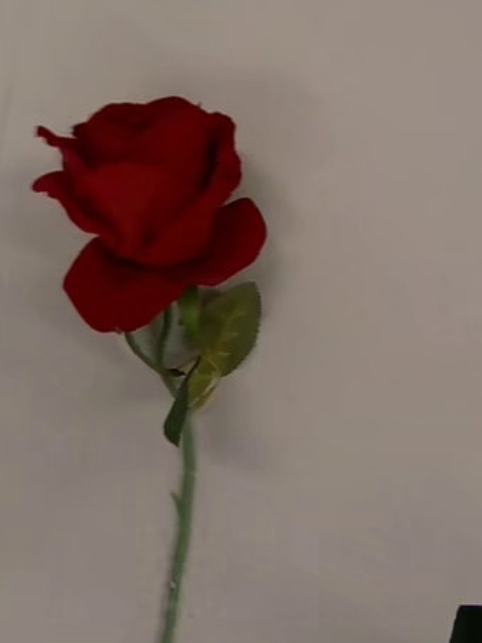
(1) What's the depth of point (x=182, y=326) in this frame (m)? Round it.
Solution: 0.27
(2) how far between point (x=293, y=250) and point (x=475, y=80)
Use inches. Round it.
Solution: 4
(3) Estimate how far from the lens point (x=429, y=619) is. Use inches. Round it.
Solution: 12
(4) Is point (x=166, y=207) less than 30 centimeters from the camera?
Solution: yes
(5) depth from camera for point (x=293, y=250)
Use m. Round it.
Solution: 0.27
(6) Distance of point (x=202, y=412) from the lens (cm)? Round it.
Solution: 29
